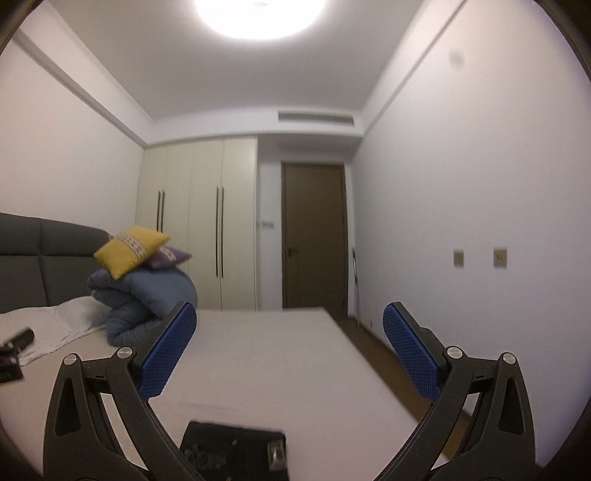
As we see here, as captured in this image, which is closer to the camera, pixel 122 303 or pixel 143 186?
pixel 122 303

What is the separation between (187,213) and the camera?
2633 millimetres

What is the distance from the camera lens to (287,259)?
313.0 cm

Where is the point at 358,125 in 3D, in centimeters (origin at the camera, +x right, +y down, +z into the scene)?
(87.0, -157.2, 264.2)

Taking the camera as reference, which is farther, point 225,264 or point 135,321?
point 225,264

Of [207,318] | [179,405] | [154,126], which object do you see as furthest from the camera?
[154,126]

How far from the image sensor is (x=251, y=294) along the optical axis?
2715 millimetres

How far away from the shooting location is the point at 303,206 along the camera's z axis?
10.429ft

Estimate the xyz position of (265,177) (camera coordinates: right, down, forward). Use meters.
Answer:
(-0.392, -0.969, 3.159)

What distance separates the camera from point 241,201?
2.68 metres

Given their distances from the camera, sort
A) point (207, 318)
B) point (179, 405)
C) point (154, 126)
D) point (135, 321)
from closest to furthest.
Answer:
point (179, 405), point (135, 321), point (207, 318), point (154, 126)

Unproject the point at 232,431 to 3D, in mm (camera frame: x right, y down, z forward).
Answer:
(-165, 508, 456)

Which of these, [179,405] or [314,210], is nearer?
[179,405]

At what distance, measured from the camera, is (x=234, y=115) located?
2585 millimetres

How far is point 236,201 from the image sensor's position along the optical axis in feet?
8.77

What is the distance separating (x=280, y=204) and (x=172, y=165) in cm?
160.7

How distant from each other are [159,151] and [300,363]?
3.14m

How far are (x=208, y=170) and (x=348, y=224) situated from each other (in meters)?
2.04

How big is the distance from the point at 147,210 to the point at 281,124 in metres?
2.08

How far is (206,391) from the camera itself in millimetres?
654

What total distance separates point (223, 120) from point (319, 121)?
4.113ft

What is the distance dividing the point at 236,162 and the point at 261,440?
278.7 centimetres

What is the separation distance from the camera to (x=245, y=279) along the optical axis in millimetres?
2705
